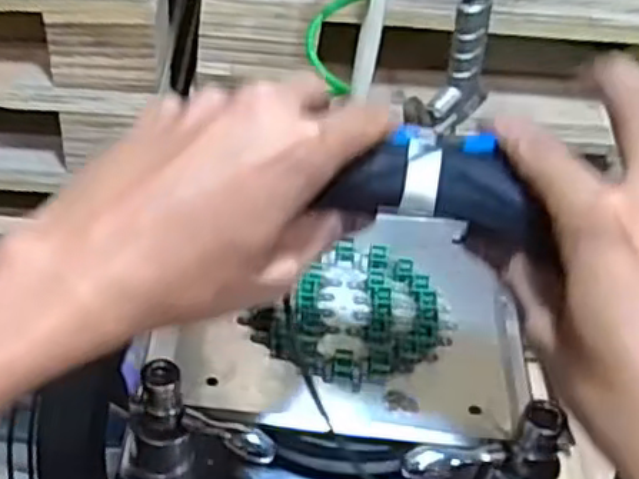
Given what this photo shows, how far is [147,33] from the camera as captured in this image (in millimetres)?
930

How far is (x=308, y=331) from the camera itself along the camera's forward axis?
1.506 ft

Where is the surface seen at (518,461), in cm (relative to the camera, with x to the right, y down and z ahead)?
(9.1, 10.4, 40.8)

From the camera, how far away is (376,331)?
18.25 inches

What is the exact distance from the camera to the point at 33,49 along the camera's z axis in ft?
3.24

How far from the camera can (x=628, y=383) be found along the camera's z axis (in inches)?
11.95

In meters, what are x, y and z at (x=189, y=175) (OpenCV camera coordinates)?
(-0.047, -0.022, 0.304)

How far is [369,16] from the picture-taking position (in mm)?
835

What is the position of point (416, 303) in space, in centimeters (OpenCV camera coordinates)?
(5.1, 3.7, 48.4)

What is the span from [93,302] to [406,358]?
0.682 feet

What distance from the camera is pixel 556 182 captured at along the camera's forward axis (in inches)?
13.24

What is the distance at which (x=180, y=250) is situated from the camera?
30.0cm

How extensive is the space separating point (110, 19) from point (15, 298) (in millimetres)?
700

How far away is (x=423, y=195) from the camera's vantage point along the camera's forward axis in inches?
14.12

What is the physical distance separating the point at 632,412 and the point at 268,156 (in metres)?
0.15
